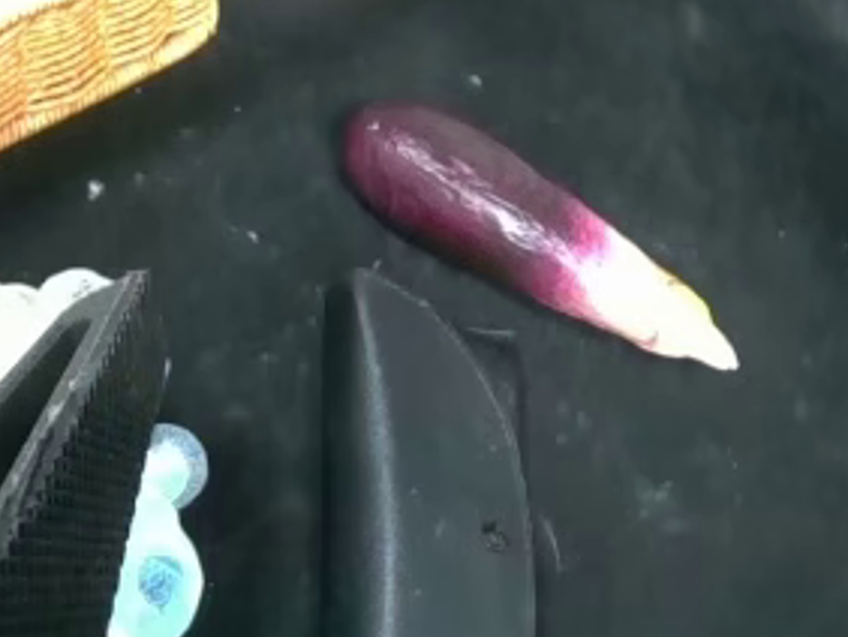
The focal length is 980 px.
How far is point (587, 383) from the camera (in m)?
0.364
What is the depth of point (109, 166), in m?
0.347
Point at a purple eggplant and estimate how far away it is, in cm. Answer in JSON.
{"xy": [443, 181], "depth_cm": 34.6}
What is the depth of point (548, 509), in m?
0.339
